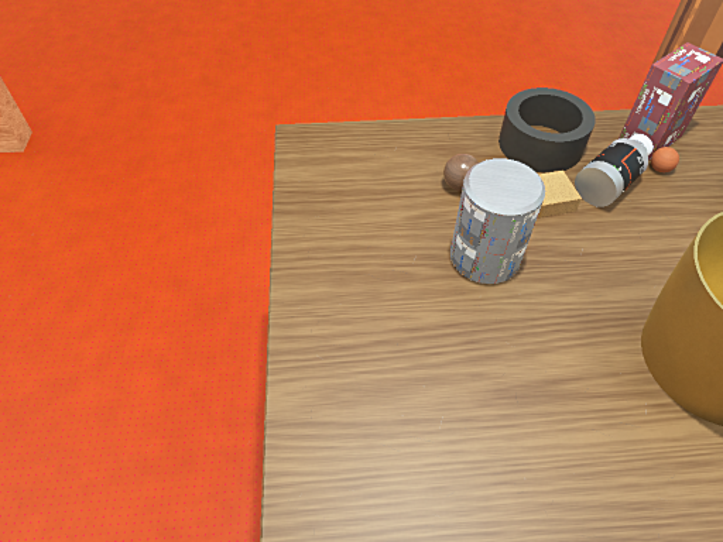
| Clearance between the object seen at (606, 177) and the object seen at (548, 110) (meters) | 0.02 |
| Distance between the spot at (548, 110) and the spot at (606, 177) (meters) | 0.15 |
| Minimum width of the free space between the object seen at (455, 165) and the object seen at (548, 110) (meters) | 0.06 |
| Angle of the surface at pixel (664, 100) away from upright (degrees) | 0 |
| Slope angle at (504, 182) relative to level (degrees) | 0 |
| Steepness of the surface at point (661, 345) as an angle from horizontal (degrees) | 85 |
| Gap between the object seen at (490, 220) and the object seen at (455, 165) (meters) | 0.05 |
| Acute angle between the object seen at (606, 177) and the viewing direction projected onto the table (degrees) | 45 |
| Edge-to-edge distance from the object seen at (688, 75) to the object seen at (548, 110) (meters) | 0.05 |
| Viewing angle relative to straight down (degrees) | 38 |
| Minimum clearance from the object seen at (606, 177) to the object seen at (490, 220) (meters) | 0.11 |
